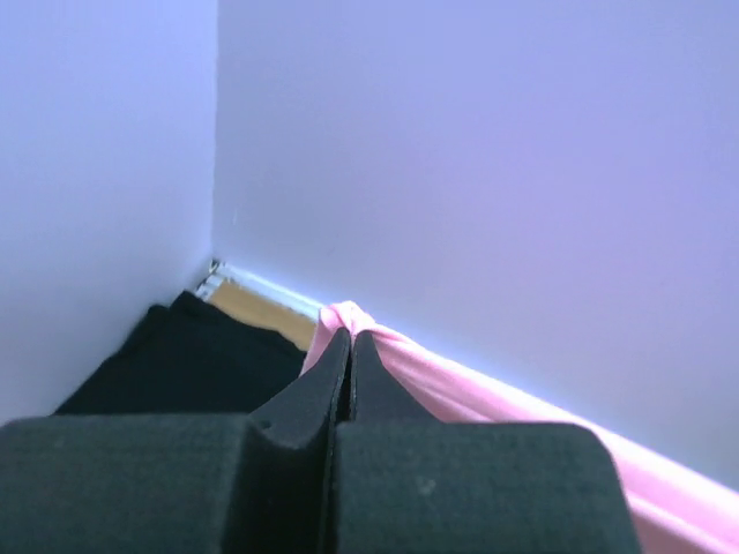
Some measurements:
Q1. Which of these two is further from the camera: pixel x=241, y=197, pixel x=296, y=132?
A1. pixel x=241, y=197

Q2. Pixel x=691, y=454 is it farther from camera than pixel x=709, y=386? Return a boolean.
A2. true

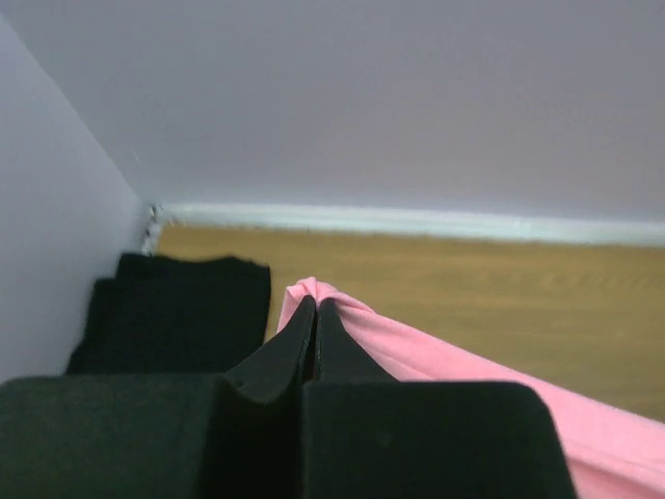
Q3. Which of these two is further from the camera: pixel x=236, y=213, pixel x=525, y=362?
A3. pixel x=236, y=213

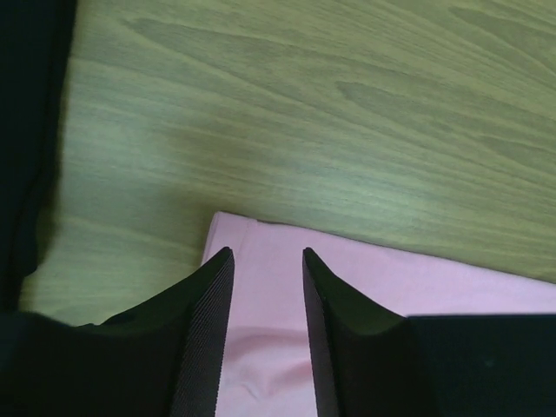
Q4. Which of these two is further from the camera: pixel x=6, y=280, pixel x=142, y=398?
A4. pixel x=6, y=280

